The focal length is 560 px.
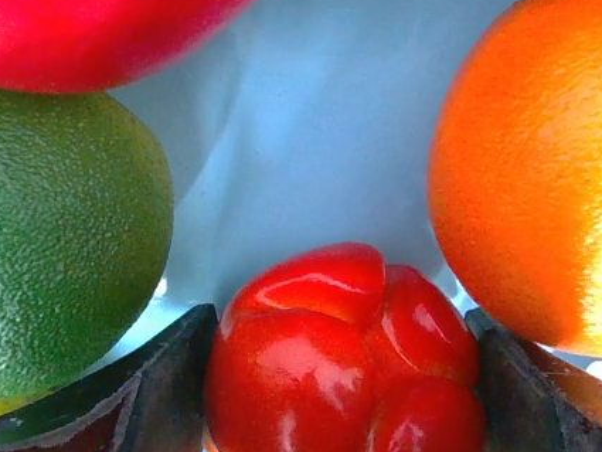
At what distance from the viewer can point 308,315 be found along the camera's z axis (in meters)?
0.106

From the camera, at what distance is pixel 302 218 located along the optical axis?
5.66 inches

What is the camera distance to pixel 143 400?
9.0cm

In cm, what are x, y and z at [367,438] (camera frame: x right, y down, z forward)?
(1.2, 3.9, 9.9)

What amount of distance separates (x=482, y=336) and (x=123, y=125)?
8.5 cm

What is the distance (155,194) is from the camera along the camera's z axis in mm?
110

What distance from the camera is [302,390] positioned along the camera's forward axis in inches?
3.91

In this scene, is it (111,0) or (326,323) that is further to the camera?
(326,323)

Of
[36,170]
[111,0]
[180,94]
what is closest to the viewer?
[111,0]

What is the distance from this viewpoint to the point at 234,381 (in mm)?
104

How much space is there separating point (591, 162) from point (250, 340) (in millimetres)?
68

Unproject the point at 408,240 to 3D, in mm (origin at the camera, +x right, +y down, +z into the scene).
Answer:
(29, 4, 146)

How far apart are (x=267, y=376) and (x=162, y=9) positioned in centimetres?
6.3

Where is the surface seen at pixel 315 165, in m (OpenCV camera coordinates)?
(0.004, -0.015, 0.138)

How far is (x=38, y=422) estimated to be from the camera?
0.254ft

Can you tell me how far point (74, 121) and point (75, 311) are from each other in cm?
3.3

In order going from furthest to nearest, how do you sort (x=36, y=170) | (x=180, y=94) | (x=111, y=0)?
(x=180, y=94) > (x=36, y=170) > (x=111, y=0)

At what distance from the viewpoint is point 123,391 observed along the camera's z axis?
3.56 inches

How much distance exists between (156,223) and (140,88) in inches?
1.39

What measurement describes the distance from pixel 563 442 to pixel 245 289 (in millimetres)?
70

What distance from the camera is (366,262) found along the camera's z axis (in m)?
0.113

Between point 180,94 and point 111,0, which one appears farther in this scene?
point 180,94
